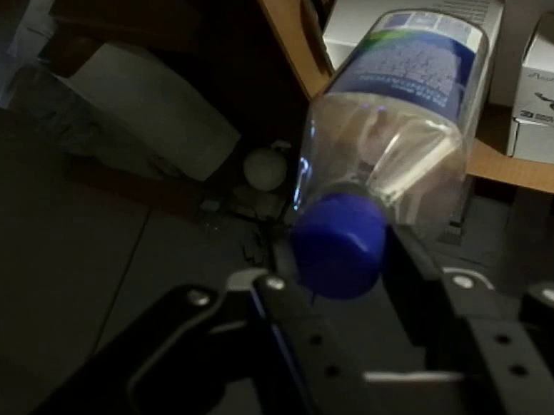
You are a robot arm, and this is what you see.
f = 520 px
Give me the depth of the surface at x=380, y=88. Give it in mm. 202 millimeters
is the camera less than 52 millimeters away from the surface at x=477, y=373 no
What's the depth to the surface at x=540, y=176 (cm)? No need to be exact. 54 centimeters
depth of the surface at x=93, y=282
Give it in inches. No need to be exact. 182 inches
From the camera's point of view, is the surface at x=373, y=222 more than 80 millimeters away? yes
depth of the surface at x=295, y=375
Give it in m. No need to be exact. 0.09 meters
